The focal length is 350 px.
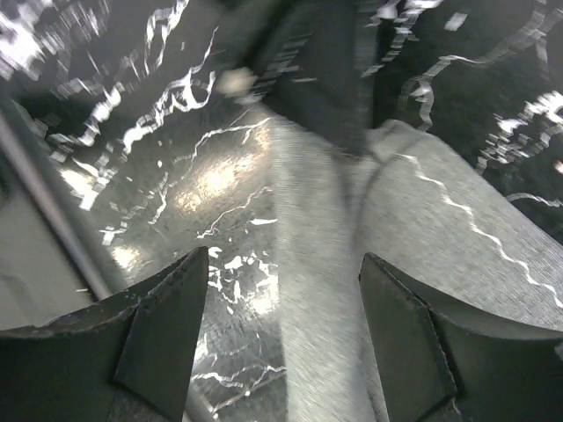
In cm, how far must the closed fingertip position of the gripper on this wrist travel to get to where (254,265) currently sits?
10.0

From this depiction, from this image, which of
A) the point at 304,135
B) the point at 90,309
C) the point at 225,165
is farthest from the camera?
the point at 225,165

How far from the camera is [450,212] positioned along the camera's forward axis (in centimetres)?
20.9

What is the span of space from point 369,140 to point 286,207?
2.73 inches

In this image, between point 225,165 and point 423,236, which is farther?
point 225,165

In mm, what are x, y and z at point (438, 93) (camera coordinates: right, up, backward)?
(91, 72, -204)

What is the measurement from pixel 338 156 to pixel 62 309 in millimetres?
268

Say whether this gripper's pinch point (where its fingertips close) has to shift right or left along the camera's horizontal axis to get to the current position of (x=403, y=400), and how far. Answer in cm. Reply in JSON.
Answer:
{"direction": "right", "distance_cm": 3.5}

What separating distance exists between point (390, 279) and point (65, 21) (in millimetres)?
310

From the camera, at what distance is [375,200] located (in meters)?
0.219

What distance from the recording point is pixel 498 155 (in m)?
0.199

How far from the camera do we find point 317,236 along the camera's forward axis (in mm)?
196

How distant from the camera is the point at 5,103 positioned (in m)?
0.290

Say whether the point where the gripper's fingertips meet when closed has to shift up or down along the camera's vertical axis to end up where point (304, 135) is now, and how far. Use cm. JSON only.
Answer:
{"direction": "up", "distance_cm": 6.3}

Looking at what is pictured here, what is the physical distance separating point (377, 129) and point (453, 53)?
0.060 metres

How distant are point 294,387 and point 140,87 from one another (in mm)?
234

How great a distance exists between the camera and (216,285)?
255 millimetres

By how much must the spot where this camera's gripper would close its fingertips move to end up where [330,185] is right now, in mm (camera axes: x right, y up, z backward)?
(28, 36, -48)

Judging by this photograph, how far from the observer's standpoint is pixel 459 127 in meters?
0.203

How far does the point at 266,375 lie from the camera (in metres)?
0.252

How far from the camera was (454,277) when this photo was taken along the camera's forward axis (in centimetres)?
21.2

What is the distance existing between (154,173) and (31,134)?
0.124 meters

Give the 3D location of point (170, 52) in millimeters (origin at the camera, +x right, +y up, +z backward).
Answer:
(-83, 117, -246)

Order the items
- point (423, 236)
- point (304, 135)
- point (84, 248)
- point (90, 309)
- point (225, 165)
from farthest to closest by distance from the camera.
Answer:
point (84, 248), point (225, 165), point (423, 236), point (304, 135), point (90, 309)

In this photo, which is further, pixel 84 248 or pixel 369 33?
pixel 84 248

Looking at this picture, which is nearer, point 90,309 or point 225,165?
point 90,309

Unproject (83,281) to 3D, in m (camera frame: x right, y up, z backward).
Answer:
(-0.170, -0.056, -0.287)
